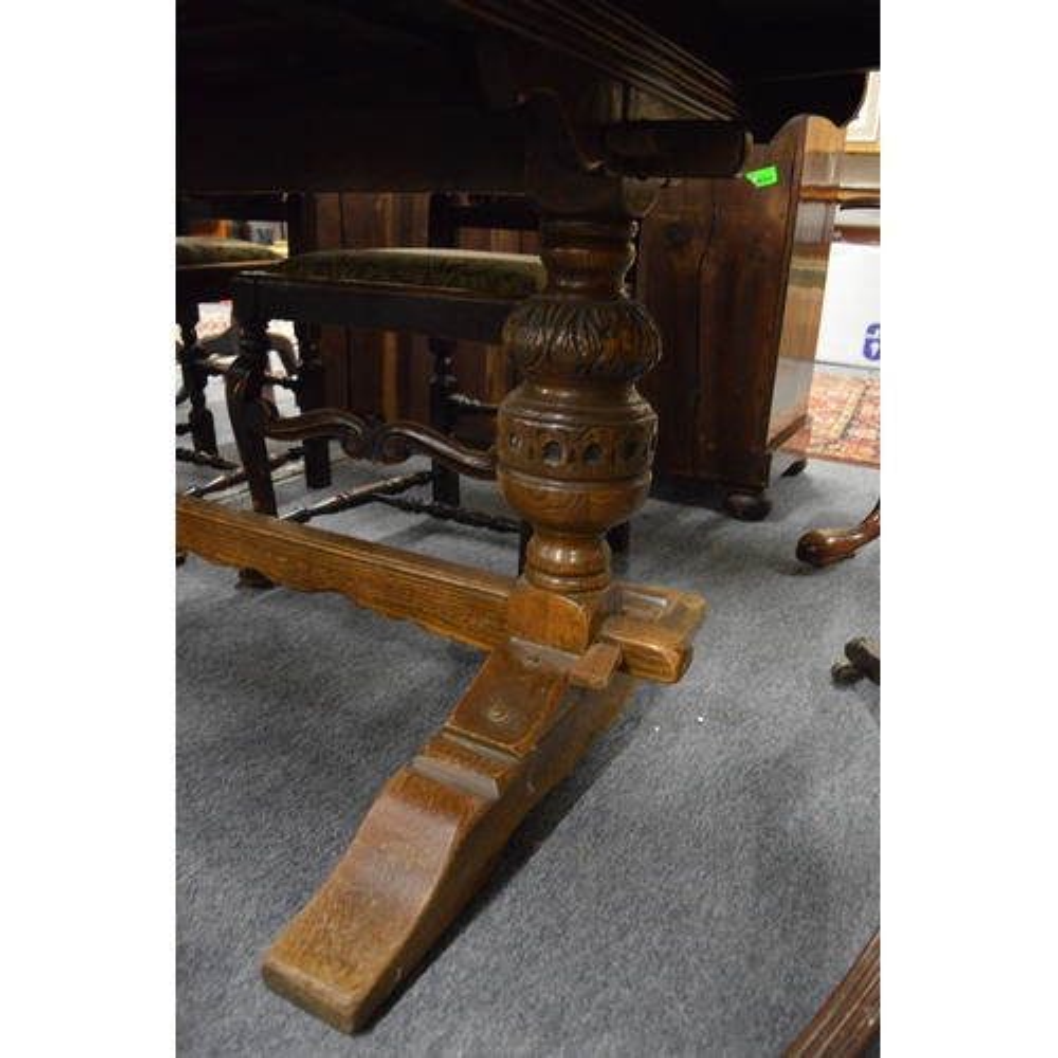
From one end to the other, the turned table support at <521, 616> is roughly 2.8 ft.
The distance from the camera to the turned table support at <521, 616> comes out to 4.5 ft.
